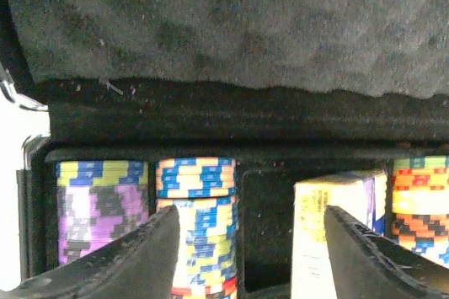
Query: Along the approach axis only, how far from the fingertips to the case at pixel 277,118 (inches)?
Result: 2.2 in
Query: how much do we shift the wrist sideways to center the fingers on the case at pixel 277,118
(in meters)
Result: 0.012 m to the right
